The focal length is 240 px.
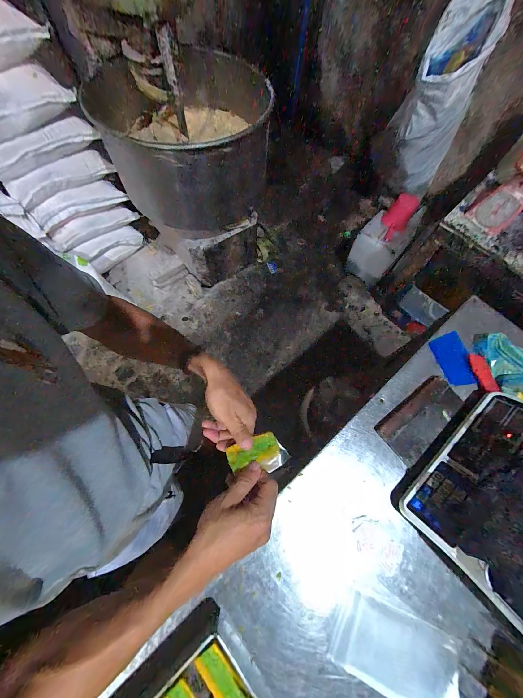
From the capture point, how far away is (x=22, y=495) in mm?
196

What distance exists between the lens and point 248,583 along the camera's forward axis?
436mm

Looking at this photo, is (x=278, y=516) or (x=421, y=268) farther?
(x=421, y=268)

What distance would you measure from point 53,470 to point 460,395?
71.9cm

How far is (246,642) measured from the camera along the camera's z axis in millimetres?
402

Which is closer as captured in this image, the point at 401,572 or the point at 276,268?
the point at 401,572

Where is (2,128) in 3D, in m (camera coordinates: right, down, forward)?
(-0.877, -0.744, 0.828)

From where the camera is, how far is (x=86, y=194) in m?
1.179

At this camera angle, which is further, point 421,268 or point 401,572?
point 421,268

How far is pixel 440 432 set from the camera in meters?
0.517

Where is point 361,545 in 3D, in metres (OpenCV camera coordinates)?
(0.187, 0.366, 0.455)

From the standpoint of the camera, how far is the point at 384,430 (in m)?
0.520

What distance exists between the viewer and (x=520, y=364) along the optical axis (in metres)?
0.552

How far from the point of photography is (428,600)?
425mm

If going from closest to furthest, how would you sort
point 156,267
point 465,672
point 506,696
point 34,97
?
point 506,696
point 465,672
point 34,97
point 156,267

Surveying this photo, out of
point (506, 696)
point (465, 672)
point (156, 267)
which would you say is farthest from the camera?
point (156, 267)

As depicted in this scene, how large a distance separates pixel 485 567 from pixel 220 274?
4.686 feet

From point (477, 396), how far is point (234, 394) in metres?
0.560

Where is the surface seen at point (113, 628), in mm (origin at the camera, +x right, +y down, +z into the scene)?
(-143, 270, 236)

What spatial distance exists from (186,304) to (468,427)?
4.815 feet

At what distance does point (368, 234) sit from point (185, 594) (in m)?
1.614

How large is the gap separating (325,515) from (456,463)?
261 mm

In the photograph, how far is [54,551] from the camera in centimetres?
25.9
